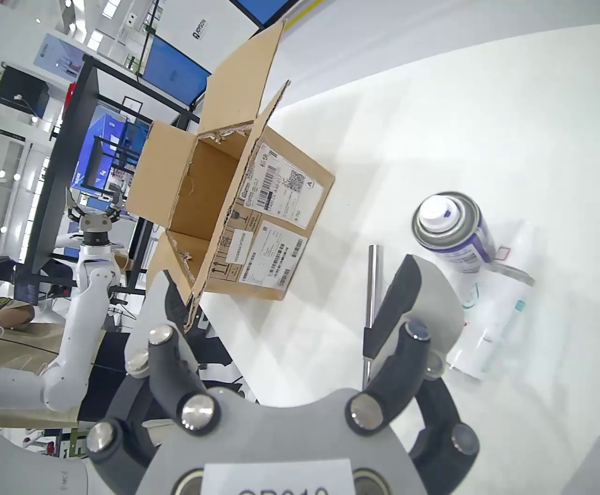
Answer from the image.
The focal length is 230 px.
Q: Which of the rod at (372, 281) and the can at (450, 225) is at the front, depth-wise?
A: The can sits closer.
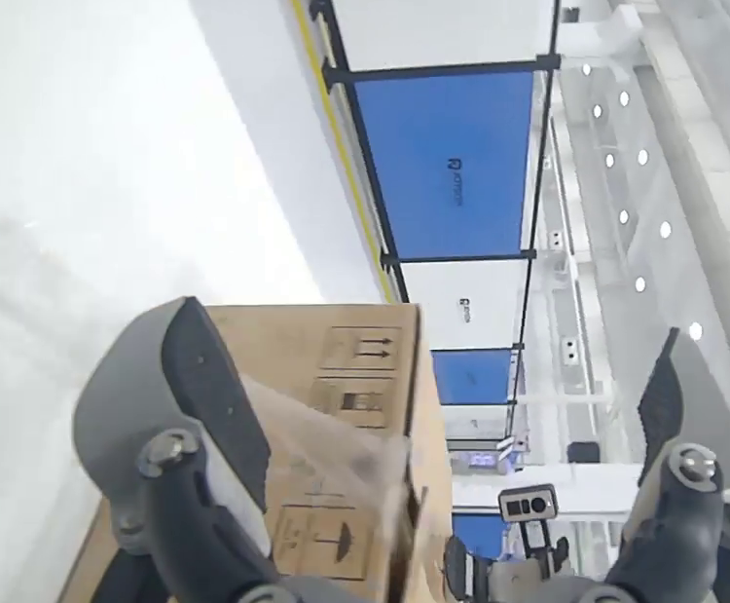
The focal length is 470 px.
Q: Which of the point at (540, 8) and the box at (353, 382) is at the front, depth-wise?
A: The box at (353, 382) sits closer.
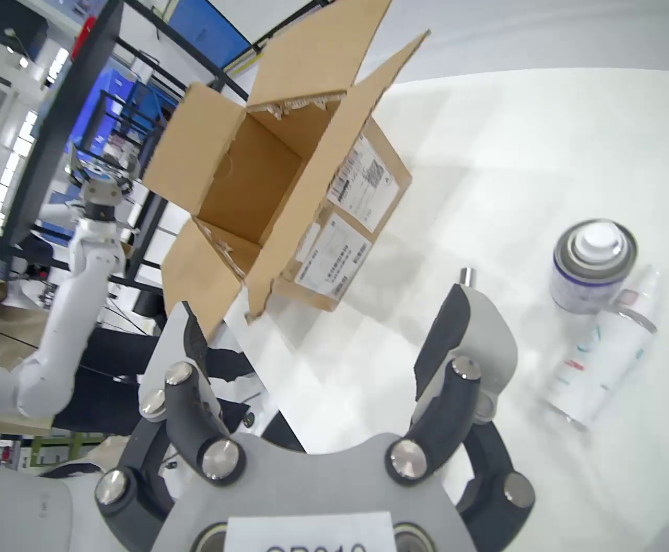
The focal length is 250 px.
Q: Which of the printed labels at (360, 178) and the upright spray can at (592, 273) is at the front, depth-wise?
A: The upright spray can sits closer.
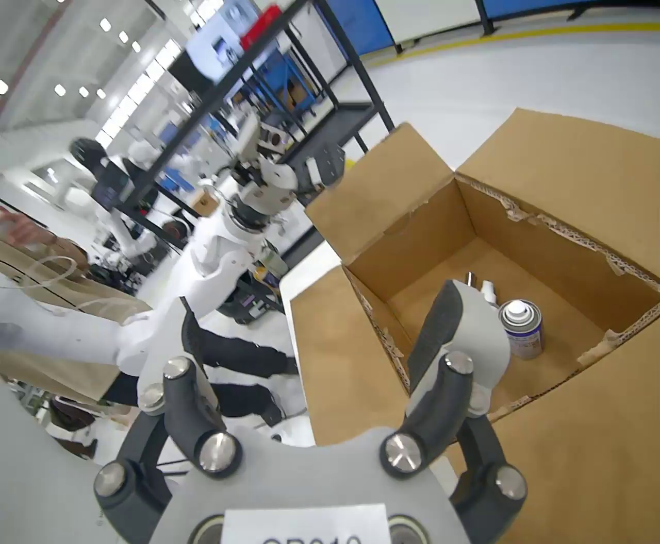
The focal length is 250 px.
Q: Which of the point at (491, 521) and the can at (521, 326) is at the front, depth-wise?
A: The point at (491, 521) sits closer.
